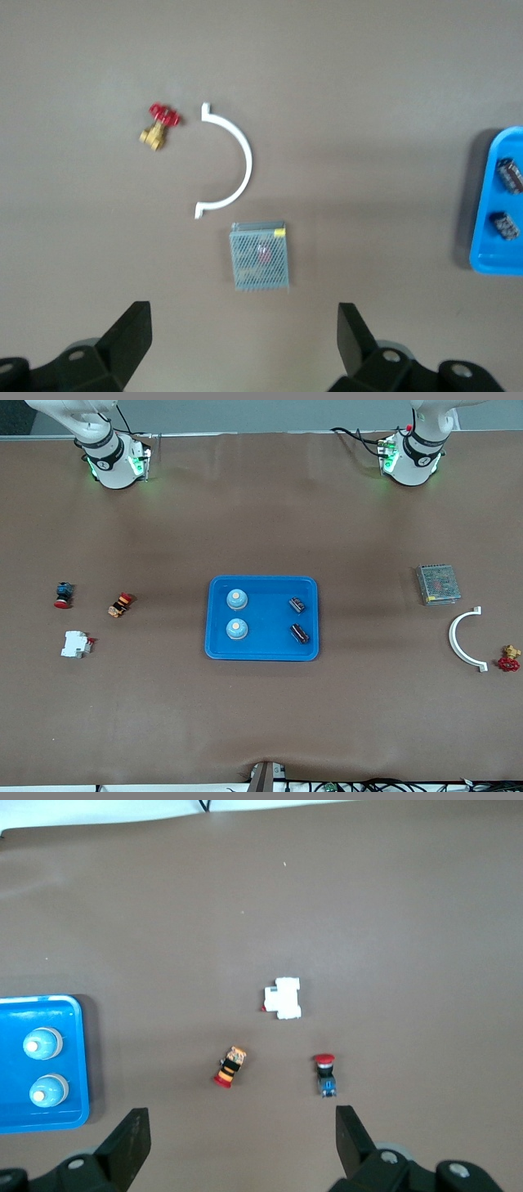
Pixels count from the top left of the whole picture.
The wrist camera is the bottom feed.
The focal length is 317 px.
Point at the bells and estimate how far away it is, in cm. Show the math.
Location: (42, 1042)
Edge pixels: (42, 1027), (42, 1059)
Apparent size = 1059 - 1027 = 32 px
Actual size ~ 6.3 cm
Depth = focal length * actual size / apparent size = 317 * 6.3 / 32 = 62.4 cm
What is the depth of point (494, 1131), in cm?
64.4
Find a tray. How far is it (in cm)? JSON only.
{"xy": [78, 1061], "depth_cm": 60.2}
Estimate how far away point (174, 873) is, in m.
0.626
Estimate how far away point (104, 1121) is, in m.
0.641
